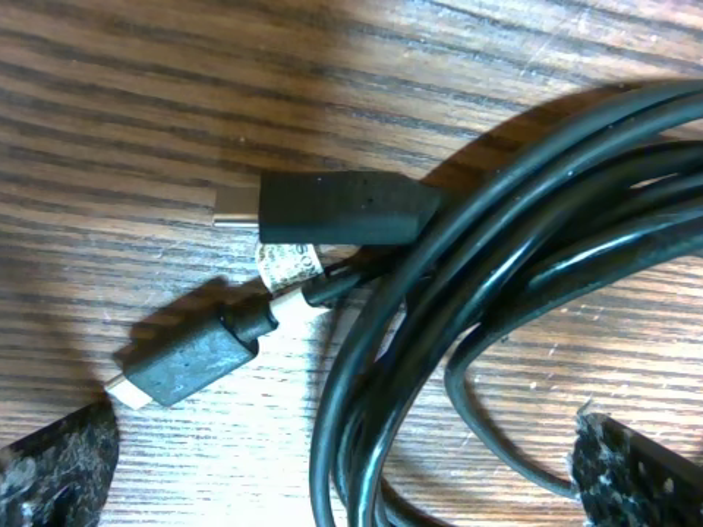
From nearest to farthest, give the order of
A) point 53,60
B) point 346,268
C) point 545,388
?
point 53,60 → point 346,268 → point 545,388

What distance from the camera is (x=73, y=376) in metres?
0.089

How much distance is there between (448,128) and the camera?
74 mm

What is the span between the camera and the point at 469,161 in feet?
0.253

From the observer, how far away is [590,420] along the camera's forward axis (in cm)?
9.0

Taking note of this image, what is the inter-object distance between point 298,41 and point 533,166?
0.040m

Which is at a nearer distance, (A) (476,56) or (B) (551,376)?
(A) (476,56)

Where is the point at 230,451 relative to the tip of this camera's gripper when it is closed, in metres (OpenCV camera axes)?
(-0.025, 0.007, 0.008)

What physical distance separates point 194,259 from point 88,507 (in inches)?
1.97

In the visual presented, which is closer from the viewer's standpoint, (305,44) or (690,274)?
(305,44)

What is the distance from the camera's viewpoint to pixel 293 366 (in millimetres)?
94

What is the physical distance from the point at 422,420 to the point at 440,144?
62mm

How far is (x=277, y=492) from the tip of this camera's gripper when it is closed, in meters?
0.031

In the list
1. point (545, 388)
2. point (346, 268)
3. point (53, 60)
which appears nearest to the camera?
point (53, 60)

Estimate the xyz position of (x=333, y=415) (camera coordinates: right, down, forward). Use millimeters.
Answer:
(-4, 29, 91)

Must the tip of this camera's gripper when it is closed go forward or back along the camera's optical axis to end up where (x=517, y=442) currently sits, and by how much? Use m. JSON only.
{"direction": "forward", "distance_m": 0.018}

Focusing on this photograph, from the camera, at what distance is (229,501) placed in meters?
0.112

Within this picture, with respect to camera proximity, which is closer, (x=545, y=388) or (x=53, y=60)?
(x=53, y=60)

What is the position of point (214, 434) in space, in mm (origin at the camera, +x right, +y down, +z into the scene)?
(-29, 36, 101)

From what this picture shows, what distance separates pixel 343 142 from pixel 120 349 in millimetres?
56

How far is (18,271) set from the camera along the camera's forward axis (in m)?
0.078

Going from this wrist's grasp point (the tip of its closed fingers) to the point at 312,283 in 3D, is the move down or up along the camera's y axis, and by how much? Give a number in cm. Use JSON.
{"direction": "up", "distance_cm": 3.0}

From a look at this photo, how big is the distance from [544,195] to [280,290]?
0.047m

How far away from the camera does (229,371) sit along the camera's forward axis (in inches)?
3.51

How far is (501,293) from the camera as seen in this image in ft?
0.269

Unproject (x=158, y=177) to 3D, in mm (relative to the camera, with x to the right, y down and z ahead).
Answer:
(-30, -13, 73)

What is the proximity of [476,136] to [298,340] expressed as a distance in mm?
48
